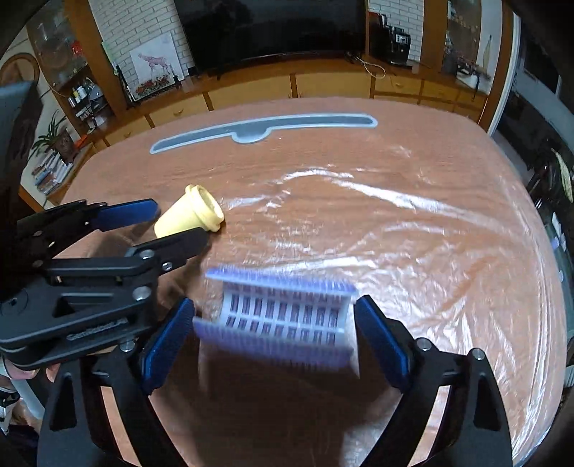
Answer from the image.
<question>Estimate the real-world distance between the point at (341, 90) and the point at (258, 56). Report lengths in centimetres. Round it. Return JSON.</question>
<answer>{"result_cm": 63}</answer>
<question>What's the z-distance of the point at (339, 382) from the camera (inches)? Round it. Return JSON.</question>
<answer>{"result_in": 4}</answer>
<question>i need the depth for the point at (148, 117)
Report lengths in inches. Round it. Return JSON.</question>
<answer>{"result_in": 47}</answer>
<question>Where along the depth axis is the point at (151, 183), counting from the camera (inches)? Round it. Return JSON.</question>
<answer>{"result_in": 8}</answer>
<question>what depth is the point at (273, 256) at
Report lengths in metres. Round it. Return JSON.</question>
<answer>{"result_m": 0.14}</answer>
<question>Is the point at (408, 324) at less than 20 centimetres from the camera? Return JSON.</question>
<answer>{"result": true}</answer>
